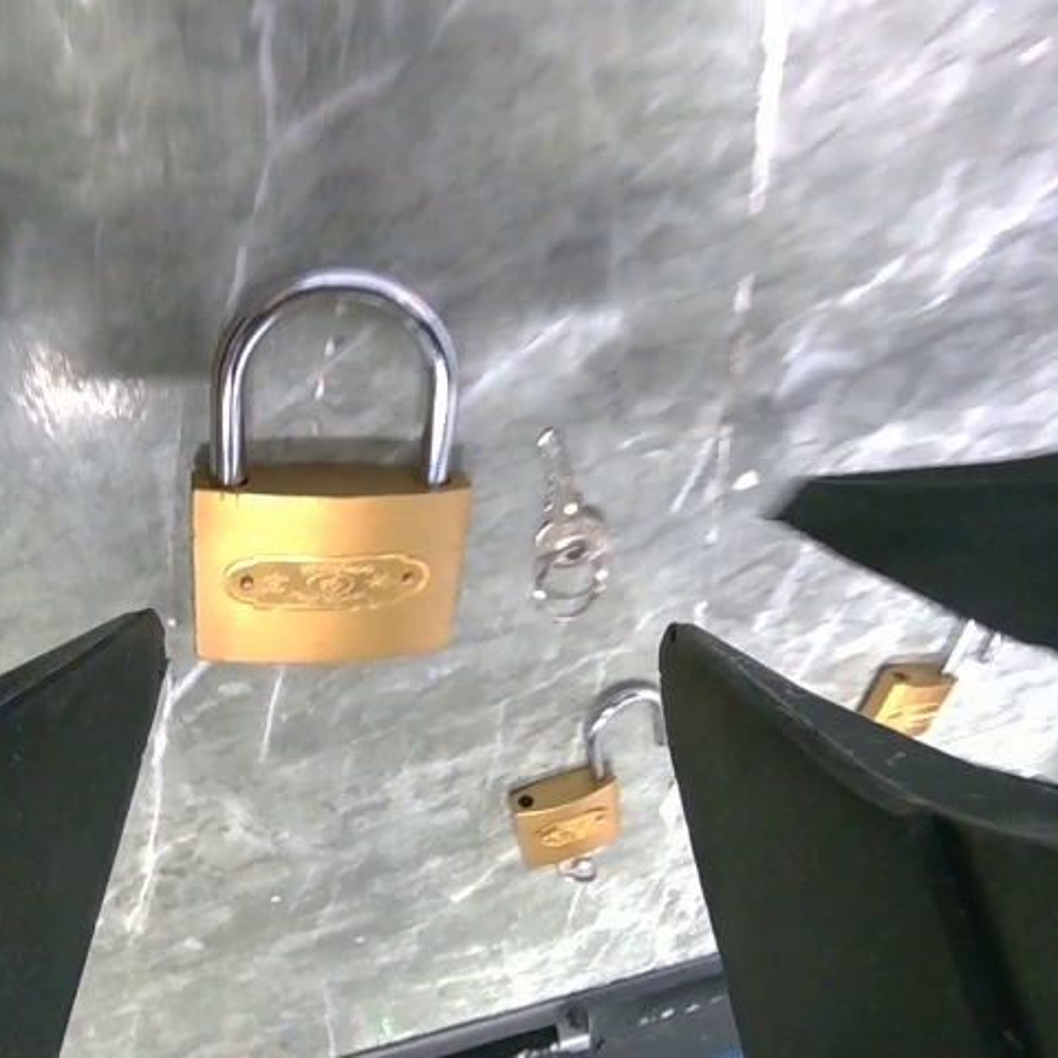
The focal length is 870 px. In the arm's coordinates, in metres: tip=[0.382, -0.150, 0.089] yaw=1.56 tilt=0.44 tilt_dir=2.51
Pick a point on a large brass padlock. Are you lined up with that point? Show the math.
Large brass padlock: at (329, 560)
Spot straight below the gripper: (349, 475)
Gap right in the image ≈ -0.006 m
Gap up in the image ≈ -0.019 m
Image right, in the arm's axes = (cos(yaw), sin(yaw)) = (cos(1.56), sin(1.56)) = (0.011, 1.000)
Image up, in the arm's axes = (-sin(yaw), cos(yaw)) = (-1.000, 0.011)
Move = gap right × image right + gap up × image up = -0.006 × (0.011, 1.000) + (-0.019) × (-1.000, 0.011) = (0.019, -0.006) m
Goal = tip + move = (0.382, -0.150) + (0.019, -0.006) = (0.401, -0.156) m
Length of the move = √(0.019² + (-0.006)²) = 0.01992 m
Lined up (within 0.02 m)? 0.01992 < 0.02, so yes
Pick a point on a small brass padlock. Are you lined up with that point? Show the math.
Small brass padlock: at (563, 812)
Spot straight below the gripper: (349, 475)
Gap right in the image ≈ 0.066 m
Gap up in the image ≈ -0.136 m
Image right, in the arm's axes = (cos(yaw), sin(yaw)) = (cos(1.56), sin(1.56)) = (0.011, 1.000)
Image up, in the arm's axes = (-sin(yaw), cos(yaw)) = (-1.000, 0.011)
Move = gap right × image right + gap up × image up = 0.066 × (0.011, 1.000) + (-0.136) × (-1.000, 0.011) = (0.137, 0.065) m
Goal = tip + move = (0.382, -0.150) + (0.137, 0.065) = (0.519, -0.085) m
Length of the move = √(0.137² + 0.065²) = 0.152 m
Lined up (within 0.02 m)? 0.152 ≥ 0.02, so no
